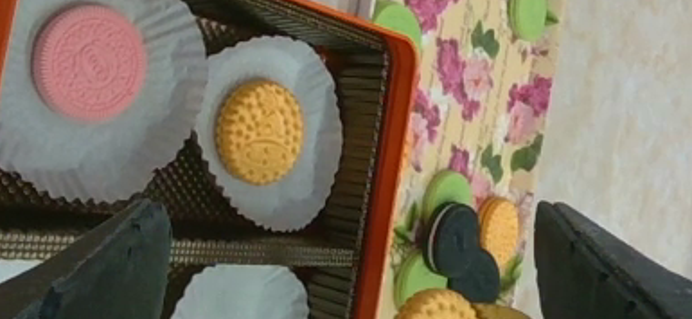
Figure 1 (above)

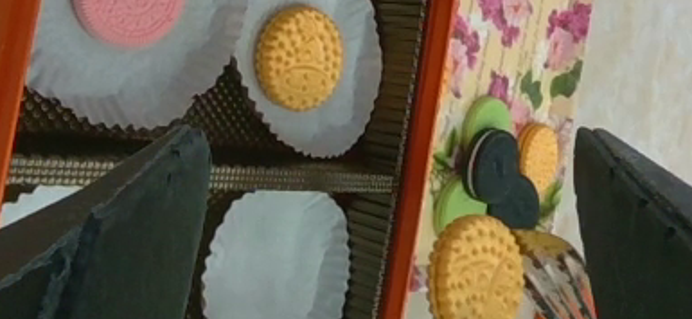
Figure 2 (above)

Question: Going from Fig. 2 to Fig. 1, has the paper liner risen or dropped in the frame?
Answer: dropped

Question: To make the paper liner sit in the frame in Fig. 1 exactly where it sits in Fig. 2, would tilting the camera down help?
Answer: yes

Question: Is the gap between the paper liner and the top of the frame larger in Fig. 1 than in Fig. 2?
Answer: yes

